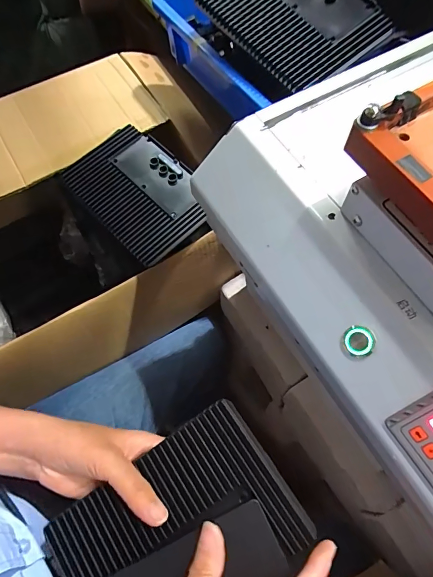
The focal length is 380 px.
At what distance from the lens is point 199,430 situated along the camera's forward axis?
12.79 inches

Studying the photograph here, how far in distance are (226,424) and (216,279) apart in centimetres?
32.3

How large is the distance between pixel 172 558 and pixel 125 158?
47.1 cm

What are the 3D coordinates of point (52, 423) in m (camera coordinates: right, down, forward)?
(-0.144, 0.118, 0.331)

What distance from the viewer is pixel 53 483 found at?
0.323 m

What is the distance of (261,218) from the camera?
29.6 cm

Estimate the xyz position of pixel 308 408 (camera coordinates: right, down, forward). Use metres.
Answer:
(0.137, 0.179, 0.563)

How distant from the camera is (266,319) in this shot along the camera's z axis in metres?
0.616

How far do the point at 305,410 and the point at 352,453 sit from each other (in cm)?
8.3

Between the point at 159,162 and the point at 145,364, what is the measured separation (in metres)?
0.310

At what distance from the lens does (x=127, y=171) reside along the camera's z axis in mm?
526

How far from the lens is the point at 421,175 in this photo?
0.209 m

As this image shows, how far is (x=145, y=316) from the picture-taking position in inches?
23.01

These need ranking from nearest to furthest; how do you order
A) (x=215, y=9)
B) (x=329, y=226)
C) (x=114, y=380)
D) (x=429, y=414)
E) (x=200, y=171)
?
(x=429, y=414) → (x=329, y=226) → (x=200, y=171) → (x=215, y=9) → (x=114, y=380)

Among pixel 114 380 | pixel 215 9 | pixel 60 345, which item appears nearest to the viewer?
pixel 215 9

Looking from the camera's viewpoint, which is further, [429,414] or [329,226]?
[329,226]

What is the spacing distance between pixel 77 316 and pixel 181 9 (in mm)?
451

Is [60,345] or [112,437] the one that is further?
[60,345]

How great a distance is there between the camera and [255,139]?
30.6cm

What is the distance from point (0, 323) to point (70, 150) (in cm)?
34.5

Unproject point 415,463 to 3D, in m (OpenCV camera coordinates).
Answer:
(0.123, 0.109, 0.234)

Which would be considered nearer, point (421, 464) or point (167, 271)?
point (421, 464)

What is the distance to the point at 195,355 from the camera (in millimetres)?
655
